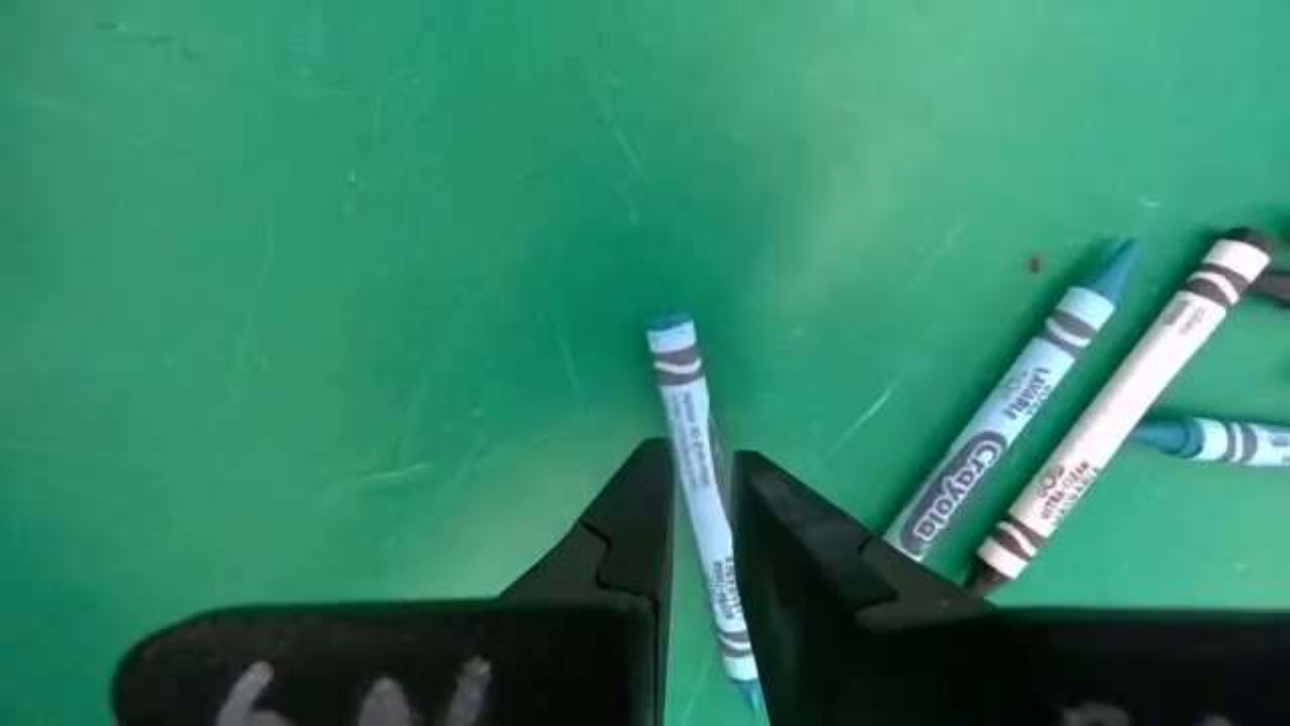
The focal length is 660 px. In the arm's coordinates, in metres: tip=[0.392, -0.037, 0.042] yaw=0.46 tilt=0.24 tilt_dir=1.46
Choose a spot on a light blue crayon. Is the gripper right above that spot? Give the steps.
Light blue crayon: at (688, 436)
Going straight down, the gripper lands at: (704, 459)
Offset right in the picture ~ -0.003 m
Offset up in the picture ~ 0.005 m
Picture right, in the arm's axes = (cos(yaw), sin(yaw)) = (cos(0.46), sin(0.46)) = (0.896, 0.444)
Picture up, in the arm's axes = (-sin(yaw), cos(yaw)) = (-0.444, 0.896)
Move = offset right * picture right + offset up * picture up = -0.003 * (0.896, 0.444) + 0.005 * (-0.444, 0.896) = (-0.005, 0.003) m
New position = tip + move = (0.392, -0.037) + (-0.005, 0.003) = (0.387, -0.034) m
Length of the move = sqrt((-0.005)**2 + 0.003**2) = 0.006 m
Lined up (within 0.02 m)? 0.006 < 0.02, so yes
